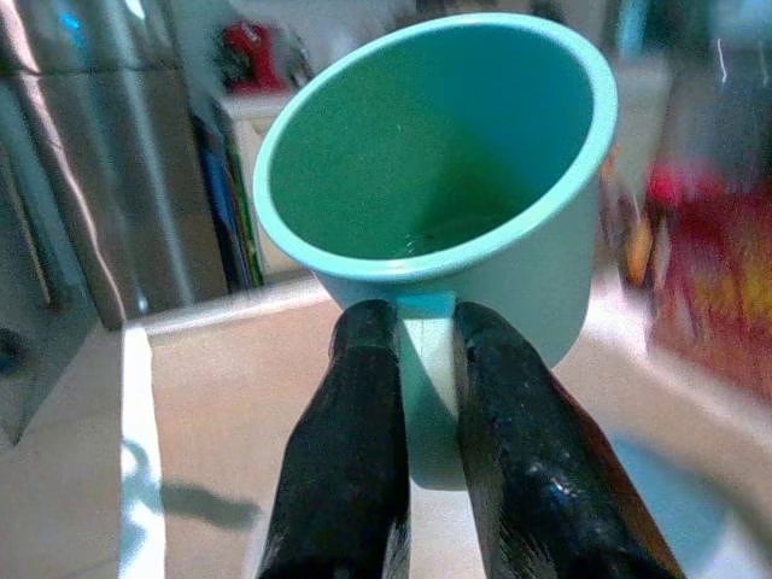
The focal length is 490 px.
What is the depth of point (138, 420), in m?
0.314
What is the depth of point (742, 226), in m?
0.288
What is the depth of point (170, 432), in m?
0.303
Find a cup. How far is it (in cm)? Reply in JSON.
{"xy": [427, 171], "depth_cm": 16.1}
